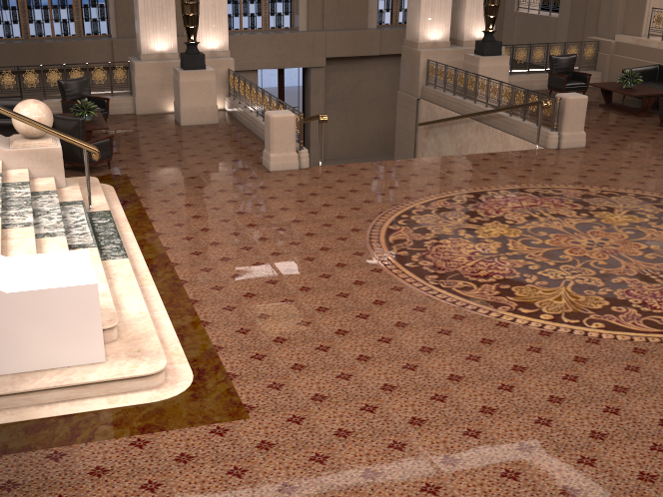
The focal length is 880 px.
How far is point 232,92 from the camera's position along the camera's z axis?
1769cm

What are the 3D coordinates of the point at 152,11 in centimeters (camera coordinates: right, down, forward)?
(-341, -447, 1700)

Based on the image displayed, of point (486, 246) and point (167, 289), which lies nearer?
point (167, 289)

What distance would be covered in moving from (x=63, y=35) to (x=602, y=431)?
20.7m

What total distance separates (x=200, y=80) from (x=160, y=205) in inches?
208

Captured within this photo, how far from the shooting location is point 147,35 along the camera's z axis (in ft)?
56.1

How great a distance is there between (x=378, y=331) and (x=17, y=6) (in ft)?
61.4

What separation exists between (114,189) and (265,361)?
5796 mm

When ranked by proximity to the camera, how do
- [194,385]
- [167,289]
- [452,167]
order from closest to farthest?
1. [194,385]
2. [167,289]
3. [452,167]

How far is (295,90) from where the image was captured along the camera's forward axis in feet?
84.0

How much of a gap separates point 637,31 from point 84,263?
53.5 feet

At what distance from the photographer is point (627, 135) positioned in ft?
51.4

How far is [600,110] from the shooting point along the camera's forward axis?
58.5ft

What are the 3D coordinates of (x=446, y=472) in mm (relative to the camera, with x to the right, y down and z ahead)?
(756, 1467, 5700)

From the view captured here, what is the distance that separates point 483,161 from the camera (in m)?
13.8

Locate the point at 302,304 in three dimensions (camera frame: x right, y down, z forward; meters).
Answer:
(-0.28, 0.54, 8.34)

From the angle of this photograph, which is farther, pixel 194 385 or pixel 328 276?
pixel 328 276

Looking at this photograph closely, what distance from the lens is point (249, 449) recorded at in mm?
5906

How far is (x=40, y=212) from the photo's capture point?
9537mm

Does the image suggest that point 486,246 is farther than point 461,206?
No

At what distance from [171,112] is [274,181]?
559 cm

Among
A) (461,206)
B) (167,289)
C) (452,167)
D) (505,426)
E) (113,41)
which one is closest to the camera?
(505,426)

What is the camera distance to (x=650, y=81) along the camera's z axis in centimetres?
1852
